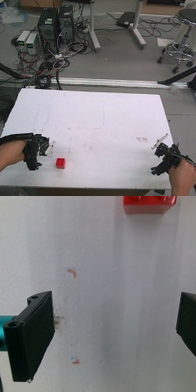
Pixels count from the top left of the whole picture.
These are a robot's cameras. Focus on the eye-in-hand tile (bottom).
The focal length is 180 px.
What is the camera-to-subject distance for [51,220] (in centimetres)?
16.1

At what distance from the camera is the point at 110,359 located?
18.7 cm

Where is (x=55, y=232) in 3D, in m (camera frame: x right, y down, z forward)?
(-0.039, -0.056, 0.163)

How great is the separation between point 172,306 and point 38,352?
12.4 centimetres

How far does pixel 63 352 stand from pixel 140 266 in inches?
4.77

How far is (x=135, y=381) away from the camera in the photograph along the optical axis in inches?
7.42

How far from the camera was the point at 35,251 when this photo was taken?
6.75 inches

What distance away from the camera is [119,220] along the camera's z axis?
15.1cm

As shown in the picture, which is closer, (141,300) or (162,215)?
(162,215)

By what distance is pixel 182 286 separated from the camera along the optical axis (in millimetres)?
155

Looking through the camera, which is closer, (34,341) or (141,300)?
(34,341)

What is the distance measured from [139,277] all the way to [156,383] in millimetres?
112

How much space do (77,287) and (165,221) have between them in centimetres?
9.7

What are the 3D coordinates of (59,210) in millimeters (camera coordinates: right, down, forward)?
(-34, -74, 158)

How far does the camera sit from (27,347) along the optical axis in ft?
0.232

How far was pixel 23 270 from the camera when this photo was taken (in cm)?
17.9

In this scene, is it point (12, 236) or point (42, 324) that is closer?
point (42, 324)

